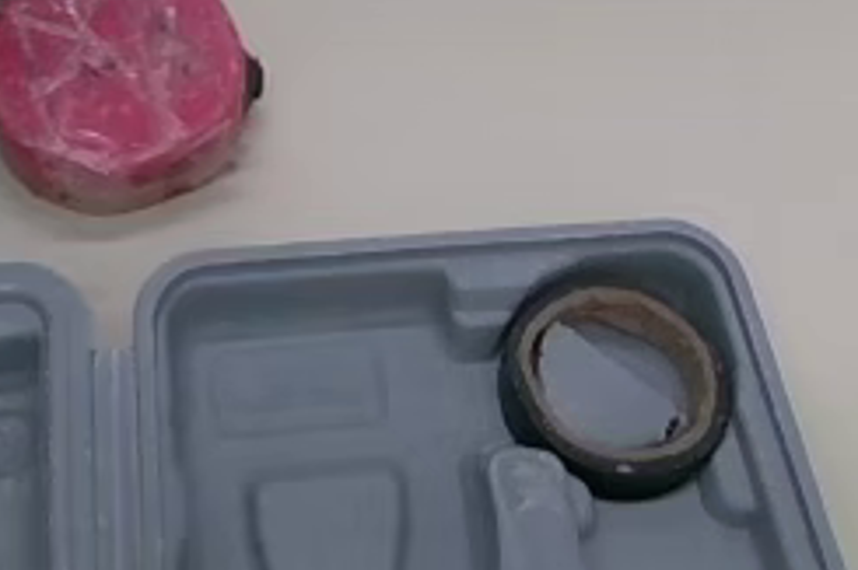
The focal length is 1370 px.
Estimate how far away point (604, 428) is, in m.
0.259
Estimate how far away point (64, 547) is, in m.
0.231
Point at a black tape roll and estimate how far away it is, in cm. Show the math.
Location: (618, 473)
Edges: (514, 317), (710, 452)
Span in the image = √((710 - 514)² + (452 - 317)²) = 238 px
Physical span ≈ 4.4 cm
Depth = focal length × physical span / span in the image = 1370 × 4.4 / 238 = 25.3 cm
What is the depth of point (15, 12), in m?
0.301
